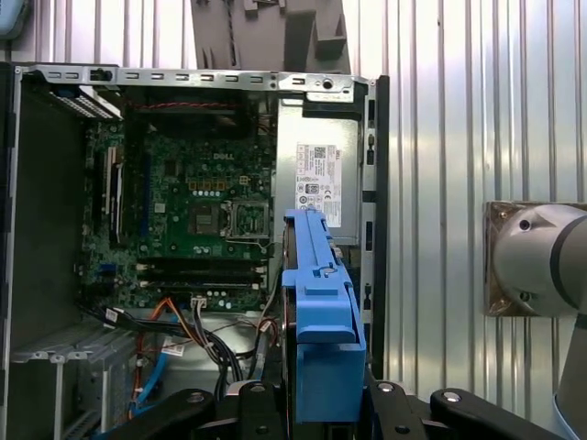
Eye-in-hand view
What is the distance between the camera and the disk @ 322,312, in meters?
0.104 m
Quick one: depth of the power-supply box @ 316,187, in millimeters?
339 mm
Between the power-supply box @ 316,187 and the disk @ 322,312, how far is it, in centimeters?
24.3 cm
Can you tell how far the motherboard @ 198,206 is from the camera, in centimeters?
47.5 cm
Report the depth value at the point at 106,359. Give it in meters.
0.347 m
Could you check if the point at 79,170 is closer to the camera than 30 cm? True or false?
False
